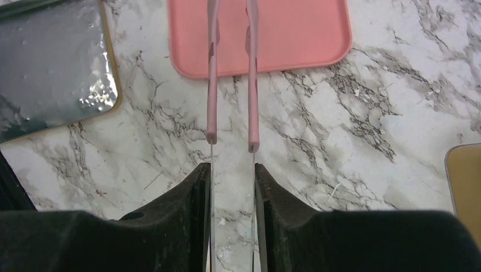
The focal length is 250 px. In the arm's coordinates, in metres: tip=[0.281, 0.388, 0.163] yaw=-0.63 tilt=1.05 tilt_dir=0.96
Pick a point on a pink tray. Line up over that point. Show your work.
Pink tray: at (304, 26)
Spot straight below the gripper: (243, 174)
Gap right in the picture ≈ 0.079 m
Gap up in the picture ≈ 0.182 m
Picture right, in the arm's axes = (cos(yaw), sin(yaw)) = (cos(-0.63), sin(-0.63)) = (0.808, -0.589)
Picture up, in the arm's axes = (-sin(yaw), cos(yaw)) = (0.589, 0.808)
Move = gap right × picture right + gap up × picture up = 0.079 × (0.808, -0.589) + 0.182 × (0.589, 0.808) = (0.171, 0.101) m
Goal = tip + move = (0.281, 0.388) + (0.171, 0.101) = (0.452, 0.489) m
Length of the move = √(0.171² + 0.101²) = 0.199 m
Lined up to begin with (within 0.02 m)? 0.199 ≥ 0.02, so no
